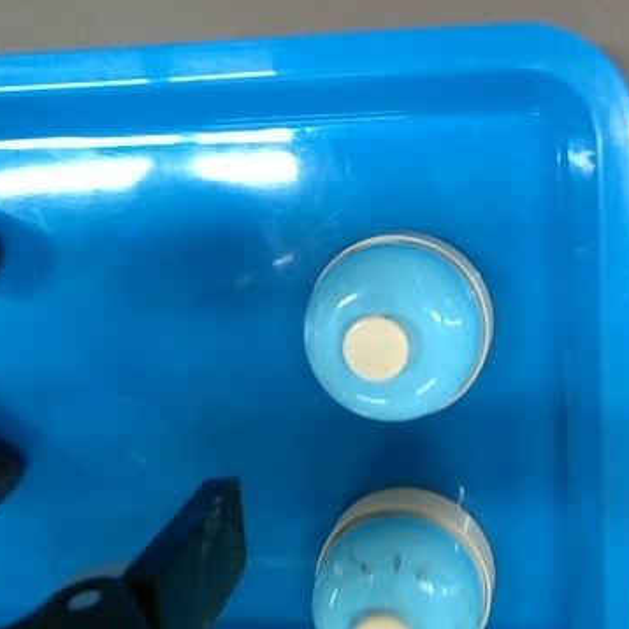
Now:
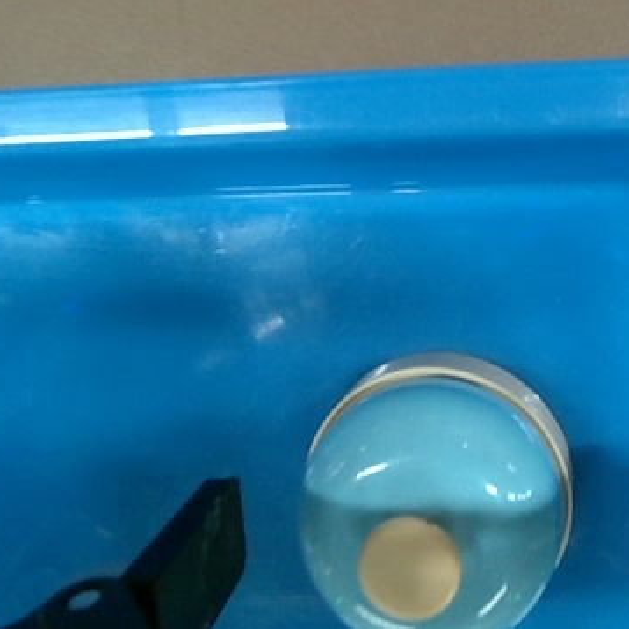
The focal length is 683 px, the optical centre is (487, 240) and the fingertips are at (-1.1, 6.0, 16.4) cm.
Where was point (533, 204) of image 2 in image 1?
[462, 127]
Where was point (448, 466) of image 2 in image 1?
[406, 293]
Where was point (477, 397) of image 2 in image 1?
[427, 254]
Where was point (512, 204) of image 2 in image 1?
[448, 127]
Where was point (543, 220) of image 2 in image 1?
[470, 138]
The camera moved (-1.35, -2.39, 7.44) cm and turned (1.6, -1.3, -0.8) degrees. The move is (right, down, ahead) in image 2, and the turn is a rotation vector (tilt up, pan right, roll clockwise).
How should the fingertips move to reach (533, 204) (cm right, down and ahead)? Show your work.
Same point in image 1: (462, 127)
Lens distortion: small
Corrected for the turn = (462, 127) rotated by (-1.6, 1.3, 0.8) degrees = (479, 146)
Parallax in y = 146 - 204 = -58 px
Pixels from centre = 146 - 240 = -94 px
Depth = (focal length × move down - pixels from centre × move ahead) / parallax = (683 × (-2.39) - (-94) × 7.44) / (-58) = (-1632.37 - (-699.36)) / (-58) = -933.01 / (-58) = 16.1 cm
Right of the camera = (x - centre x) × depth / focal length = (533 - 487) × 16.1 / 683 = 1.1 cm
Down from the camera = (y - centre y) × depth / focal length = (204 - 240) × 16.1 / 683 = -0.8 cm
Offset = (right, down, depth) - fingertips = (1.1, -0.8, 16.1) - (-1.1, 6.0, 16.4) = (2.2, -6.8, -0.3) cm
Would closing now pinch that exact spot? no
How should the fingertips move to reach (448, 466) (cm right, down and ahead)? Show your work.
Same point in image 1: (406, 293)
Lens distortion: small
Corrected for the turn = (406, 293) rotated by (-1.6, 1.3, 0.8) degrees = (421, 311)
Parallax in y = 311 - 466 = -155 px
Pixels from centre = 311 - 240 = 71 px
Depth = (focal length × move down - pixels from centre × move ahead) / parallax = (683 × (-2.39) - 71 × 7.44) / (-155) = (-1632.37 - 528.24) / (-155) = -2160.61 / (-155) = 13.9 cm
Right of the camera = (x - centre x) × depth / focal length = (448 - 487) × 13.9 / 683 = -0.8 cm
Down from the camera = (y - centre y) × depth / focal length = (466 - 240) × 13.9 / 683 = 4.6 cm
Offset = (right, down, depth) - fingertips = (-0.8, 4.6, 13.9) - (-1.1, 6.0, 16.4) = (0.3, -1.4, -2.5) cm
Would closing now pinch that exact spot? maybe
